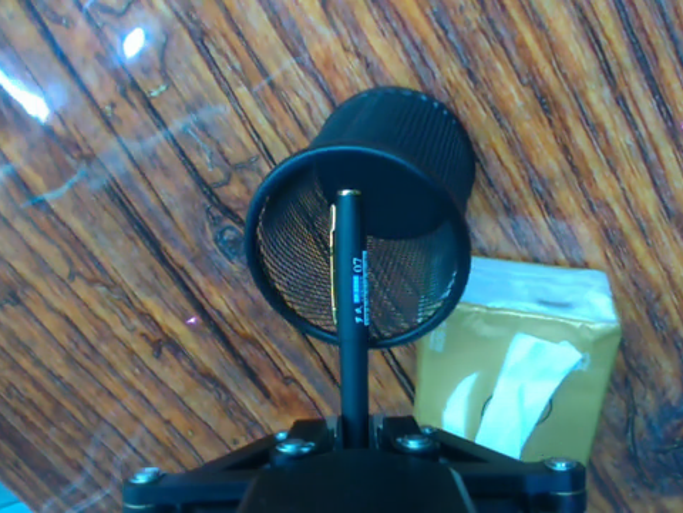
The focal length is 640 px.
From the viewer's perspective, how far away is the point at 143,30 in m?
0.329

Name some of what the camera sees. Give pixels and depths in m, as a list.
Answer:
- pen holder (396,136): 0.246 m
- yellowish cardboard box (574,411): 0.315 m

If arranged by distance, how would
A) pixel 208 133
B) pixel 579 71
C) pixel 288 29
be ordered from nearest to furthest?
pixel 579 71 → pixel 288 29 → pixel 208 133

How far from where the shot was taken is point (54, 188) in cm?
38.8

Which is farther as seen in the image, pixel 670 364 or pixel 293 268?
pixel 670 364

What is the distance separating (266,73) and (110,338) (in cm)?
21.8

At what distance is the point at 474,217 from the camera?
13.25 inches

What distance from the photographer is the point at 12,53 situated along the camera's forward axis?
0.351 meters

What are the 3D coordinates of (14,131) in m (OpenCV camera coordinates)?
(-0.186, -0.071, 0.374)

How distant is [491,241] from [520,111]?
71 millimetres

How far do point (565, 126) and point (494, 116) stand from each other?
0.034 metres

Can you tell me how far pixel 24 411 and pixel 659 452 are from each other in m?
0.441

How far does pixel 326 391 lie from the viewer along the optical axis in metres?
0.418

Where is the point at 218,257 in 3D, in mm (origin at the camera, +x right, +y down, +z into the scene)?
(-73, 0, 386)

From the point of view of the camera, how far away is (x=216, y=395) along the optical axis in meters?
0.441

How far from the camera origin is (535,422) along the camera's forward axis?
0.311 meters

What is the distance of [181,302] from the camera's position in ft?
1.340

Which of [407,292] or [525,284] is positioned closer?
[525,284]
